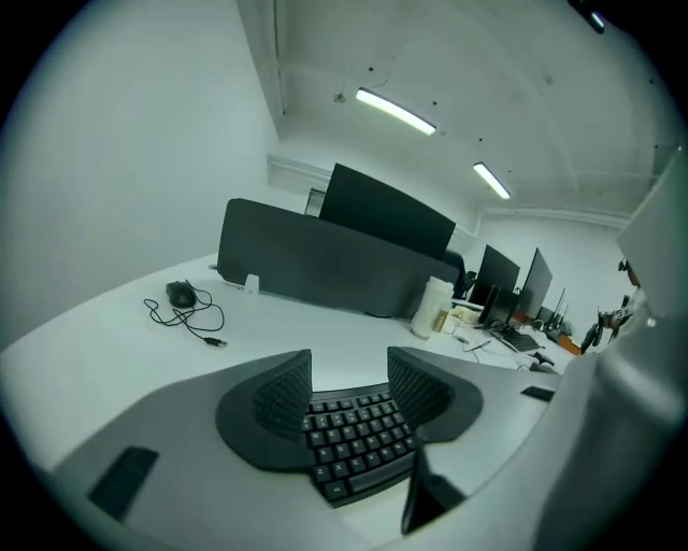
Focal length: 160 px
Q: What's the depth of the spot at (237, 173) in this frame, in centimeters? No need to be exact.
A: 163 centimeters
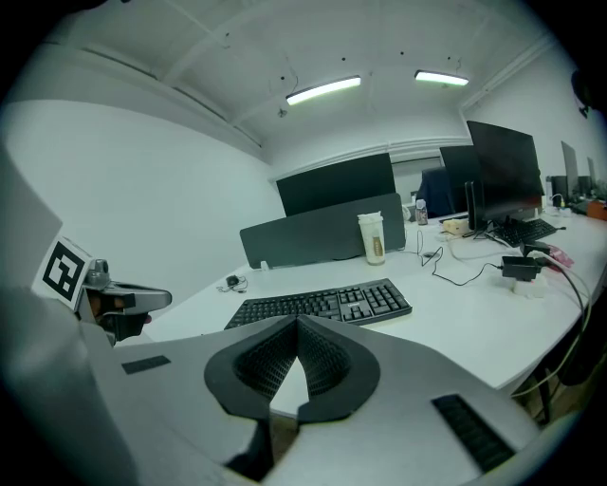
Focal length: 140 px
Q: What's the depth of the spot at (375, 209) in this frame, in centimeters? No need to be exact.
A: 56 centimeters
